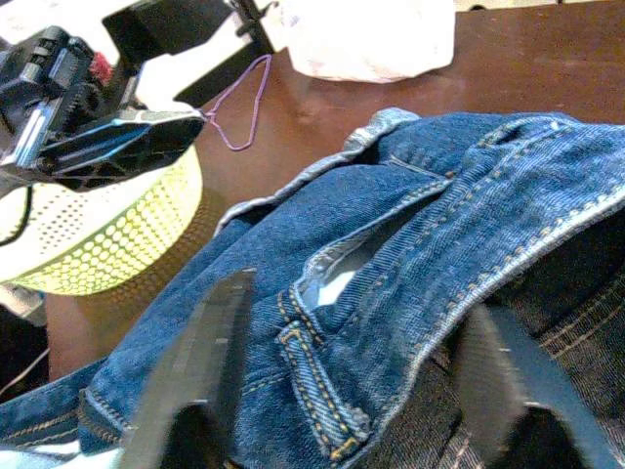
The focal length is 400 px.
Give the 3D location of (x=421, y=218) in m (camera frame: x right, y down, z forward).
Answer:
(0.032, -0.002, 0.113)

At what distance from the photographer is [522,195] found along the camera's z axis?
89 millimetres

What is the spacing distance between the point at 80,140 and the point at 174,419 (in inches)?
6.02

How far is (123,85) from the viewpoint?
0.663 feet

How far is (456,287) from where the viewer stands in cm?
8.2

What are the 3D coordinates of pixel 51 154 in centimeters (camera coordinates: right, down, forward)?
(-11.5, -3.1, 17.5)

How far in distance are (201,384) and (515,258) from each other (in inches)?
2.52

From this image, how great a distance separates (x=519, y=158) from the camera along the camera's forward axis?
98 millimetres

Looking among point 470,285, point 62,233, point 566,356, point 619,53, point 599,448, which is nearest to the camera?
point 599,448

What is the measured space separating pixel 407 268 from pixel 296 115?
0.496 meters

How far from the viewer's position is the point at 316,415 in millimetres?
99

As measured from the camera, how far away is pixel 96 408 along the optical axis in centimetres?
17.3

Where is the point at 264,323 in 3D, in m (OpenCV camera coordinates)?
(-0.015, 0.032, 0.129)

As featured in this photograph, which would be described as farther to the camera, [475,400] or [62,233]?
[62,233]

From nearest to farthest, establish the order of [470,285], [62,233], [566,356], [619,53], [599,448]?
[599,448], [470,285], [566,356], [619,53], [62,233]

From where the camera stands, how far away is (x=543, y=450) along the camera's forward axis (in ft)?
0.209

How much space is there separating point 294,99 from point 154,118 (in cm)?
45.3

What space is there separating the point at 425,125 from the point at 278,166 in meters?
0.275

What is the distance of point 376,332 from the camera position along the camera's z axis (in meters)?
0.096

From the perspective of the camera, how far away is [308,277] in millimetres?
154

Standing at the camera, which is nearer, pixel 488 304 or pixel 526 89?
pixel 488 304

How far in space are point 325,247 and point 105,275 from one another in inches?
12.78

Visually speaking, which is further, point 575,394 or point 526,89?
point 526,89
